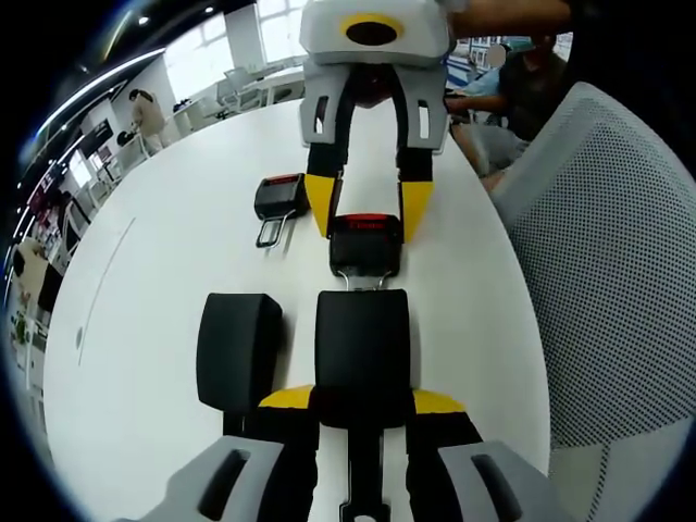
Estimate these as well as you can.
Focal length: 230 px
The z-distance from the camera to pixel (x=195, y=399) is 5 in.
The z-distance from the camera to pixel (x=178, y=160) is 14 in.
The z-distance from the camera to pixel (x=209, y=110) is 89 in.
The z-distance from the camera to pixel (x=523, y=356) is 5 in.
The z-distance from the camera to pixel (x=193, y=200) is 10 in.
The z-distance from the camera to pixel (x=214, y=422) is 5 in.
